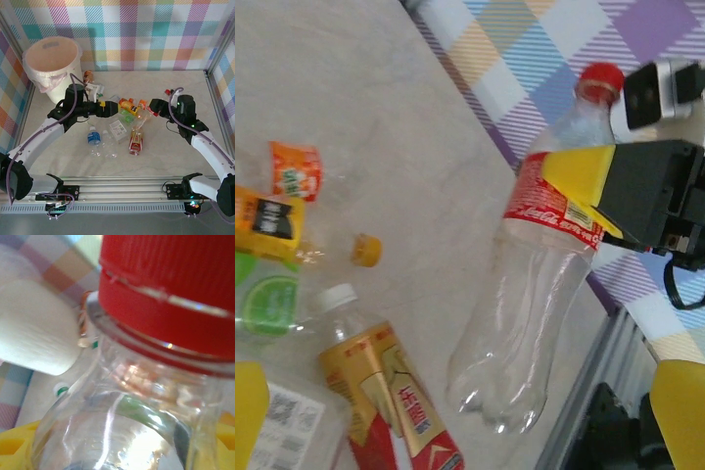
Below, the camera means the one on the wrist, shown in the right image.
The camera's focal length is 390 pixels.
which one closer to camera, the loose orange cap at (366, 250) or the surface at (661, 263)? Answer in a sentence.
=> The loose orange cap at (366, 250) is nearer.
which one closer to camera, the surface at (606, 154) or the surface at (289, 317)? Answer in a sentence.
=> The surface at (606, 154) is nearer.
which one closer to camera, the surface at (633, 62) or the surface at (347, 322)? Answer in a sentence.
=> The surface at (347, 322) is nearer.
